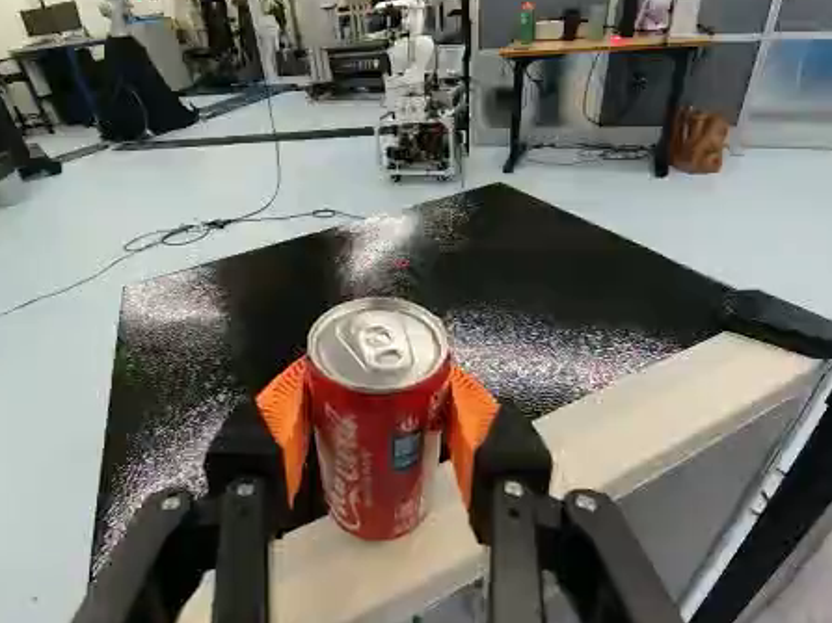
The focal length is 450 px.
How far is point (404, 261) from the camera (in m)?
0.454
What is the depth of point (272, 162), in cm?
362.8
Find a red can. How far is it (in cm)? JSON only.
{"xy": [378, 359], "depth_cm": 16.1}
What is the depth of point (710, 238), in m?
2.023
